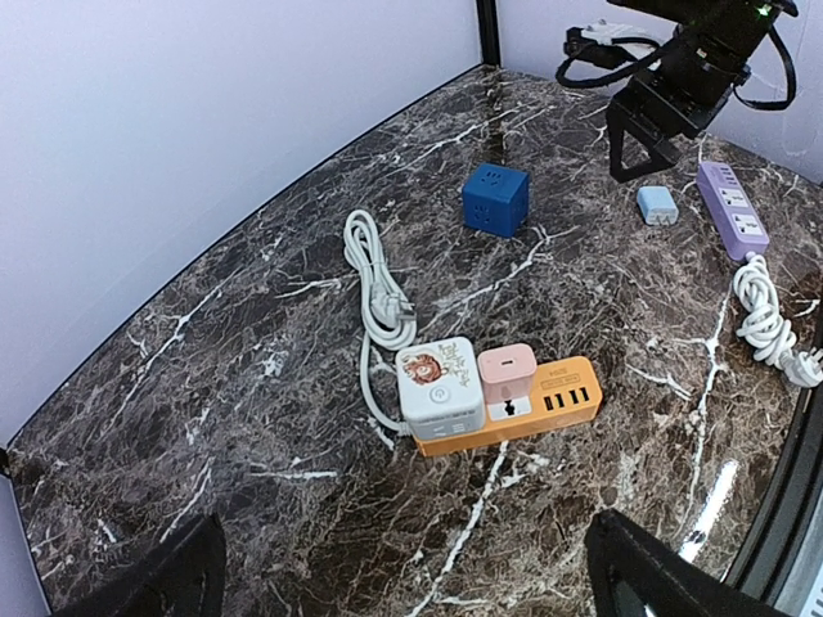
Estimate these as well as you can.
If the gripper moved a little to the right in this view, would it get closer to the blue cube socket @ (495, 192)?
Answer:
yes
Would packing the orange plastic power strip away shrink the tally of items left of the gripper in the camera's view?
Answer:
no
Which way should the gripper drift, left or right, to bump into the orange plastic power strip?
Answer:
right
